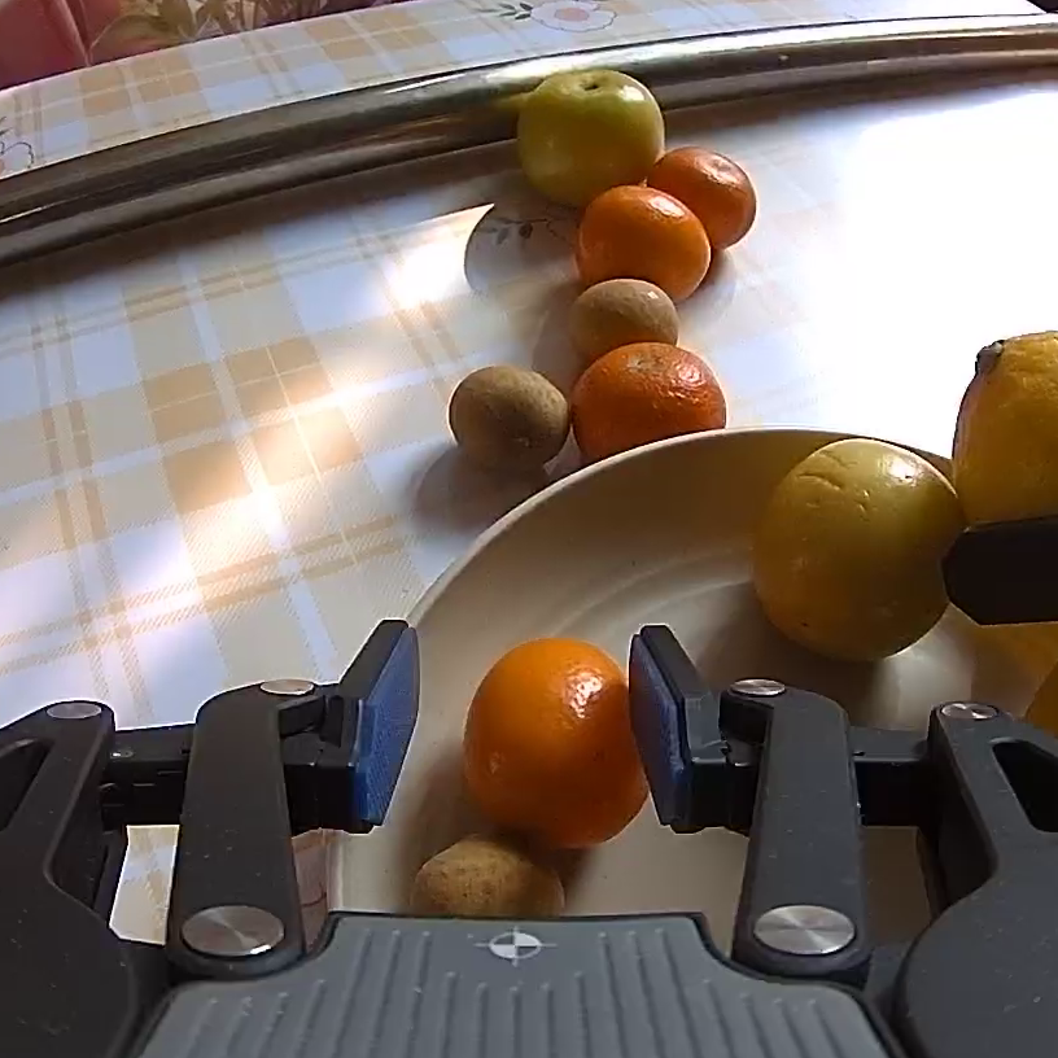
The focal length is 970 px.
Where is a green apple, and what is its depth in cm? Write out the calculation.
Position in the image: (589, 136)
Edge pixels: (519, 162), (656, 102)
Span in pixels = sqrt((656 - 519)^2 + (162 - 102)^2) = 150 px
Physical span ≈ 4.8 cm
Depth = focal length * physical span / span in pixels = 970 * 4.8 / 150 = 31.0 cm
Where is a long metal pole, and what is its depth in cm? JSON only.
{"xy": [148, 201], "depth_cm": 28.6}
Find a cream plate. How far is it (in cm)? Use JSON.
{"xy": [615, 564], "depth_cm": 21.0}
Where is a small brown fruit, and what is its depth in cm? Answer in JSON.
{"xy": [492, 875], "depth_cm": 14.8}
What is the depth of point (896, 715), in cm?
19.6
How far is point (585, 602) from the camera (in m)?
0.206
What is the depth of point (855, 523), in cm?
18.2
